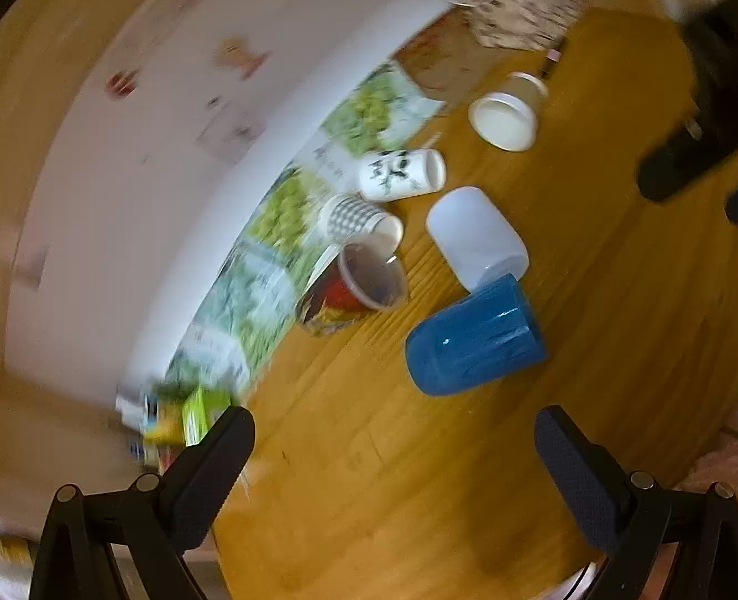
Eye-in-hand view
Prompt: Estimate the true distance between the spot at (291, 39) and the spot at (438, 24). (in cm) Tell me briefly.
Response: Roughly 24 centimeters.

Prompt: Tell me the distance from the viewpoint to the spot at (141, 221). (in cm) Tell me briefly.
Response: Roughly 39 centimeters from the viewpoint.

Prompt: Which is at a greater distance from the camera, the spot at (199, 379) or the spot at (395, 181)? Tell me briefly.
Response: The more distant is the spot at (199, 379).

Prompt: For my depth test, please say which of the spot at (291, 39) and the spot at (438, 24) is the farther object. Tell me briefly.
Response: The spot at (438, 24) is further away.

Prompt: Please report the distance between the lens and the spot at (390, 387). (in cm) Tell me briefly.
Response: Approximately 33 centimeters.

